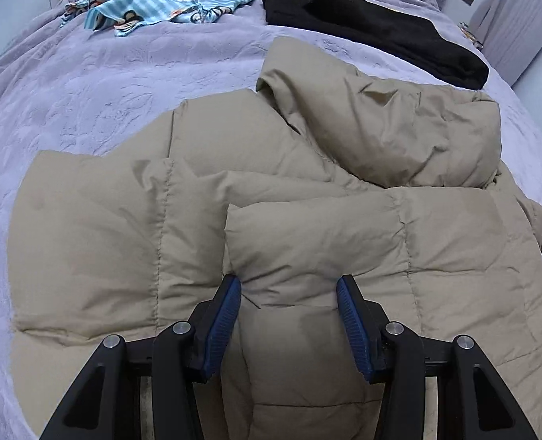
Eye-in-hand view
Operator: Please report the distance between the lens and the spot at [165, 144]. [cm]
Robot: 12.4
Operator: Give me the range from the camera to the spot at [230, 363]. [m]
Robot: 0.089
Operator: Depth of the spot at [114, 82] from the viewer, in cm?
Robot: 18.9
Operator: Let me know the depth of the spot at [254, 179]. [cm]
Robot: 11.9
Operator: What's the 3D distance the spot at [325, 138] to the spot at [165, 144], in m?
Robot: 0.096
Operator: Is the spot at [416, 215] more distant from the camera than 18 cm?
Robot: no
